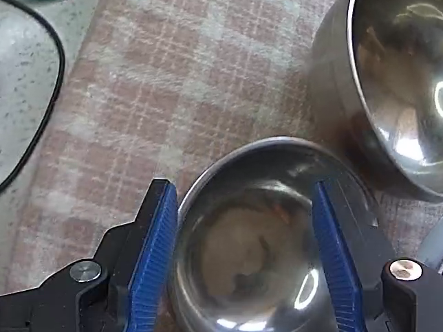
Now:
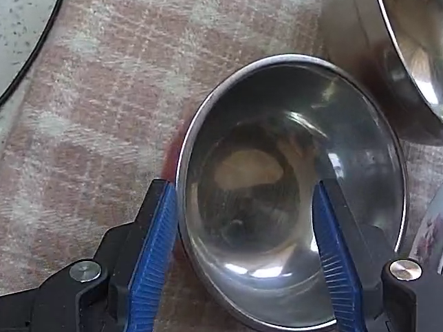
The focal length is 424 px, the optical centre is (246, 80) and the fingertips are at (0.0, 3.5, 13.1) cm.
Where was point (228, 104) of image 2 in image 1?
[218, 181]
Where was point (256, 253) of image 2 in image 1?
[246, 309]
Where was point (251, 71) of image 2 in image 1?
[237, 156]
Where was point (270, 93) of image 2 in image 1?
[256, 168]
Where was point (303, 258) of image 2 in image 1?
[288, 315]
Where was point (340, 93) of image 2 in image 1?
[321, 166]
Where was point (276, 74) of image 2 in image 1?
[259, 153]
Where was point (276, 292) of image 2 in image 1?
out of view
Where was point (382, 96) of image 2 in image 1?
[361, 164]
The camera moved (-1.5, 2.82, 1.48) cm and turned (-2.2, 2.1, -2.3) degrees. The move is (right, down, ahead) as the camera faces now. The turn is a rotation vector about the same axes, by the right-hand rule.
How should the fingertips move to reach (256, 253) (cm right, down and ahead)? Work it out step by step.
Same point in image 1: (246, 309)
Lens distortion: too large to triangulate
Depth ≈ 17.7 cm
Right of the camera ≈ 0.5 cm
Down from the camera ≈ 7.7 cm
From the fingertips = (right, down, depth) - fingertips = (0.5, 7.7, 17.7) - (0.0, 3.5, 13.1) = (0.5, 4.2, 4.6) cm
Would the fingertips close on that exact spot? no
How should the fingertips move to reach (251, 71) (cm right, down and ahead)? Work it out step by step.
Same point in image 1: (237, 156)
Lens distortion: small
Without the rotation = (237, 156) rotated by (2.2, -2.1, 2.3) degrees = (219, 139)
Disparity in y = 139 - 71 = 68 px
Pixels from centre = 139 - 80 = 59 px
Depth = (focal length * move down - pixels from centre * move ahead) / disparity = (424 * 2.82 - 59 * 1.48) / 68 = (1195.68 - 87.32) / 68 = 1108.36 / 68 = 16.3 cm
Right of the camera = (x - centre x) * depth / focal length = (251 - 246) * 16.3 / 424 = 0.2 cm
Down from the camera = (y - centre y) * depth / focal length = (71 - 80) * 16.3 / 424 = -0.3 cm
From the fingertips = (right, down, depth) - fingertips = (0.2, -0.3, 16.3) - (0.0, 3.5, 13.1) = (0.2, -3.8, 3.2) cm
Would the fingertips close on that exact spot? no
